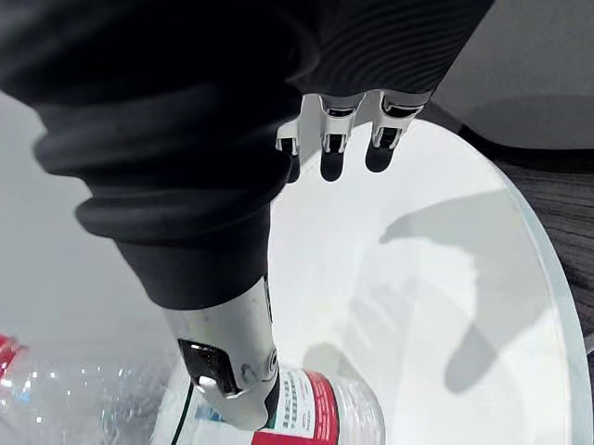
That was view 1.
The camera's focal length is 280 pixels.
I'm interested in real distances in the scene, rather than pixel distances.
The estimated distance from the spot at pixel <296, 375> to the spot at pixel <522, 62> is 0.45 meters.
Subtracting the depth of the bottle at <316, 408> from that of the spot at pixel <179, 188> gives -0.13 meters.
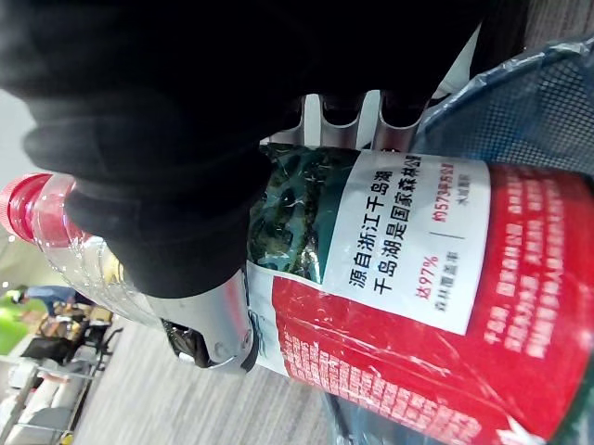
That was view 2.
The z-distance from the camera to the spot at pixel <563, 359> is 0.06 meters.
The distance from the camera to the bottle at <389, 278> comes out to 0.07 meters.
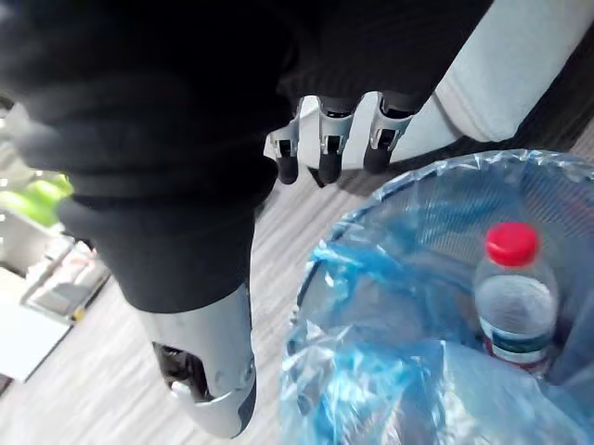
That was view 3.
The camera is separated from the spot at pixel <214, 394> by 0.09 meters.
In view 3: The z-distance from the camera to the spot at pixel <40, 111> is 0.04 meters.
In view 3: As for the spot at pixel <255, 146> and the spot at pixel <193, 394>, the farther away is the spot at pixel <193, 394>.
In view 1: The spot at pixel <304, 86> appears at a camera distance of 0.07 meters.
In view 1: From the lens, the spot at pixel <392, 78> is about 0.07 meters away.
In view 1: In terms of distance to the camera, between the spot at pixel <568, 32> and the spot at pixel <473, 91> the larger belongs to the spot at pixel <473, 91>.
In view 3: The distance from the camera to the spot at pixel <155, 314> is 0.07 meters.
